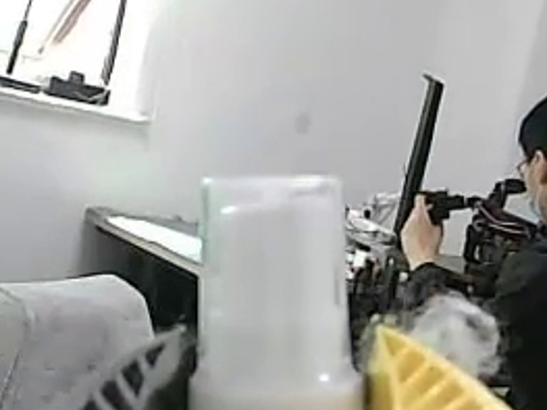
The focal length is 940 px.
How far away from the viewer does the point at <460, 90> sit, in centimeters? Close to 317.6 centimeters.
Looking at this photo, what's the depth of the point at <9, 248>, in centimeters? Approximately 257.0 centimeters.
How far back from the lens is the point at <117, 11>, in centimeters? About 270.9 centimeters from the camera.
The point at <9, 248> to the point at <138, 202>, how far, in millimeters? roughly 391 millimeters
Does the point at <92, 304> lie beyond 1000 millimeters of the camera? no
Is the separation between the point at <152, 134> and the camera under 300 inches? yes
